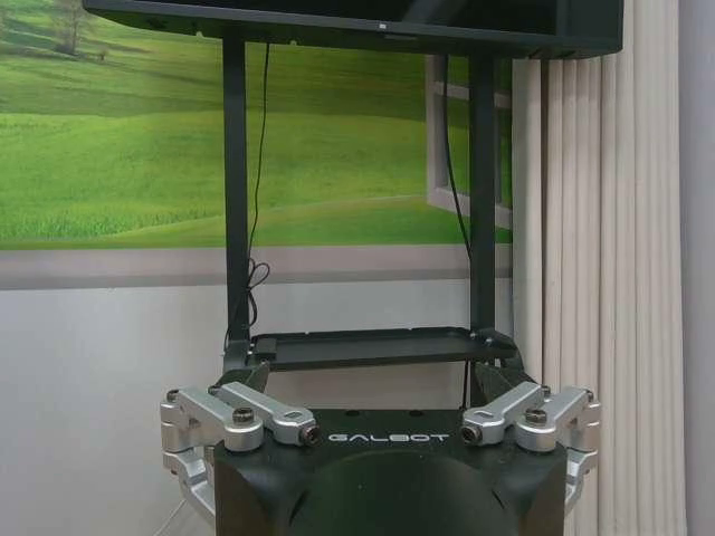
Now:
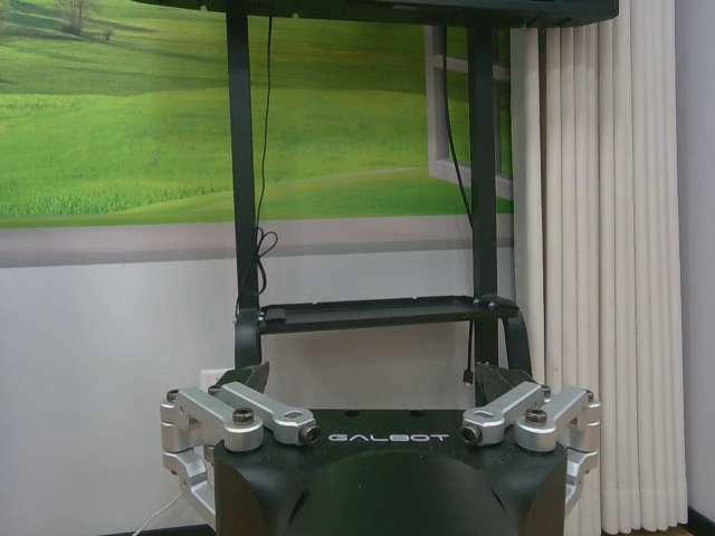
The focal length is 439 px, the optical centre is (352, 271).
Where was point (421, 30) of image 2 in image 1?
[422, 58]
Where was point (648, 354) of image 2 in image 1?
[649, 392]
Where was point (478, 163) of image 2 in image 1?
[478, 192]
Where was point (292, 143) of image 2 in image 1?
[287, 168]
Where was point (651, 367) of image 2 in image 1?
[652, 406]
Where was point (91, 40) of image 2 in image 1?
[84, 60]
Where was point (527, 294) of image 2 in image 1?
[526, 327]
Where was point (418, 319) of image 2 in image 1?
[412, 359]
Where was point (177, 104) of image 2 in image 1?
[170, 126]
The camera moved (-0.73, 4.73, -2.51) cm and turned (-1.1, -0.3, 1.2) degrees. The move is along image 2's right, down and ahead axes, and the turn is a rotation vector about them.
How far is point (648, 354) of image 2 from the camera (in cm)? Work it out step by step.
Same point in image 1: (649, 392)
Lens distortion: small
Corrected for the turn = (649, 392) rotated by (1.1, 0.3, -1.2) degrees = (653, 377)
Parallax in y = 377 − 354 = 23 px
Pixels from centre = 377 − 271 = 106 px
Depth = (focal length × move down − pixels from centre × move ahead) ÷ parallax = (439 × 4.73 − 106 × (-2.51)) ÷ 23 = (2076.47 − (-266.06)) ÷ 23 = 2342.53 ÷ 23 = 101.8 cm
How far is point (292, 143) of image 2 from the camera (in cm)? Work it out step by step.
Same point in image 1: (287, 168)
Lens distortion: small
Corrected for the turn = (287, 168) rotated by (1.1, 0.3, -1.2) degrees = (287, 161)
Parallax in y = 161 − 143 = 18 px
Pixels from centre = 161 − 271 = -110 px
Depth = (focal length × move down − pixels from centre × move ahead) ÷ parallax = (439 × 4.73 − (-110) × (-2.51)) ÷ 18 = (2076.47 − 276.1) ÷ 18 = 1800.37 ÷ 18 = 100.0 cm
